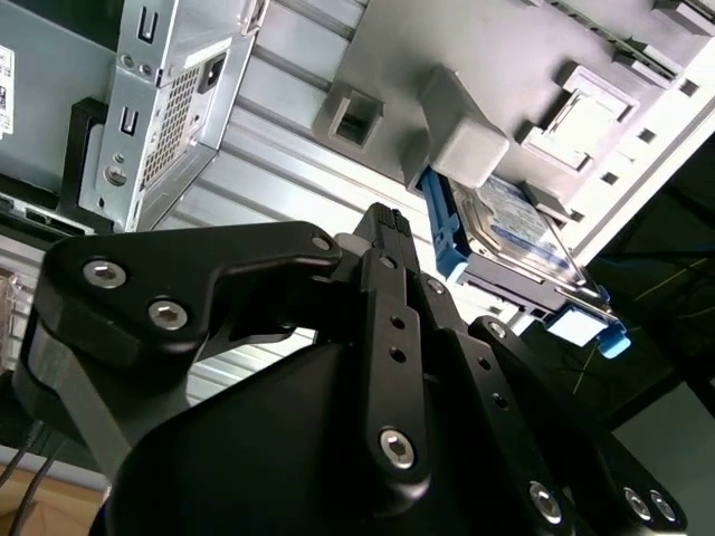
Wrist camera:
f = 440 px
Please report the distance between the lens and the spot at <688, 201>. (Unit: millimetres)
1092mm.

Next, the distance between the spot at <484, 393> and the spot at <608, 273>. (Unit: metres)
1.480m.

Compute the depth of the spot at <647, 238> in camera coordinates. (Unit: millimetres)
1277mm.

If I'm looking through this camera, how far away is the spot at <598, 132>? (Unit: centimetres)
32.1cm.

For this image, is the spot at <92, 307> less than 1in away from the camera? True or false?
False.

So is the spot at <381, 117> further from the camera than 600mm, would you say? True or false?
False.

